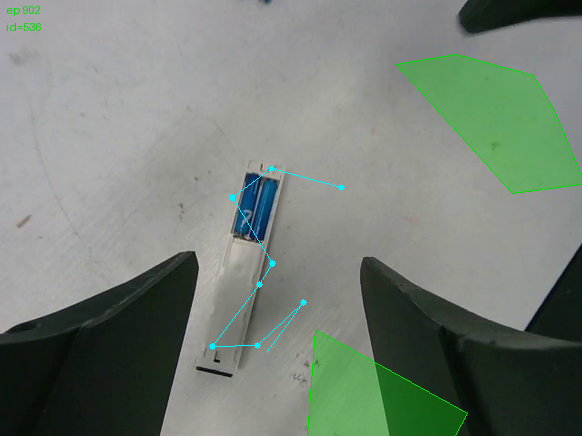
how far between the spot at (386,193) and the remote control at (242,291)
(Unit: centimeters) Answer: 13.6
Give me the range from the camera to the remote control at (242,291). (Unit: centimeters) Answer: 24.0
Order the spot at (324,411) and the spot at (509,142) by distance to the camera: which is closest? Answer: spot at (324,411)
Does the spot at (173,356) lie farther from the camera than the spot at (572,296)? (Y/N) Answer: N.
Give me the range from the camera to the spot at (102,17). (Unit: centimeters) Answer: 28.5
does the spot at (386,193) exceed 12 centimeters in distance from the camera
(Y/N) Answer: Y.
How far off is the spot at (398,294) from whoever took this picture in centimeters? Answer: 9.9
